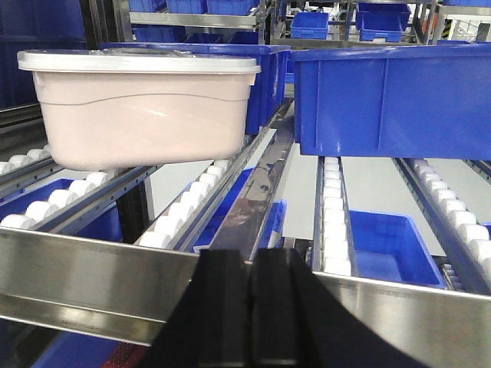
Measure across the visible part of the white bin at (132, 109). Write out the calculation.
True span ≈ 27.0 cm
Endpoints: (41, 111), (246, 108)
Apparent span = √((246 − 41)² + (111 − 108)²) = 205 px
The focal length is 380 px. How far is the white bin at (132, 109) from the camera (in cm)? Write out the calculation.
Distance from the camera = focal length × true span / apparent span = 380 × 27.0 / 205 = 50.0 cm
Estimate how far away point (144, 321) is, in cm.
31.9
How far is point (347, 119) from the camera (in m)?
0.620
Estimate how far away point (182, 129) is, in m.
0.526
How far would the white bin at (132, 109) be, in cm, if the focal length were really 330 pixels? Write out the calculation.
Distance from the camera = focal length × true span / apparent span = 330 × 27.0 / 205 = 43.5 cm
